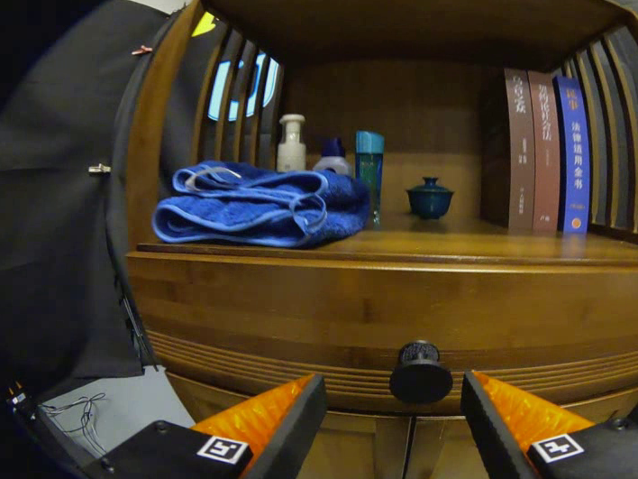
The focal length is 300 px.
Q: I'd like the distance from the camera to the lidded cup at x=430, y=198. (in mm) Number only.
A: 398
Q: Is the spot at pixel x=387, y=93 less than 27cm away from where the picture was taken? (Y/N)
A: N
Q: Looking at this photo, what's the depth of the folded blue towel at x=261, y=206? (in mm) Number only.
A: 231
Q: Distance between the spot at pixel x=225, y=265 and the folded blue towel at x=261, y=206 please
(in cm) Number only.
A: 5.9
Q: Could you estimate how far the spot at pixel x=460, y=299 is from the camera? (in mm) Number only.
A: 166
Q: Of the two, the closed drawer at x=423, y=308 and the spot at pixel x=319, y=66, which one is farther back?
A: spot at pixel x=319, y=66
